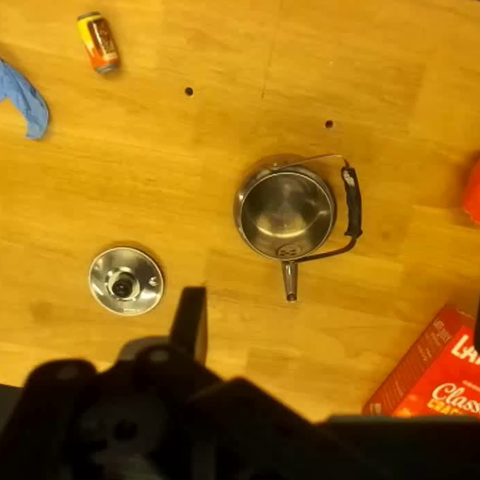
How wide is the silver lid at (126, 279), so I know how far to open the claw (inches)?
4 inches
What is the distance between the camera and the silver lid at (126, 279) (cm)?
63 centimeters
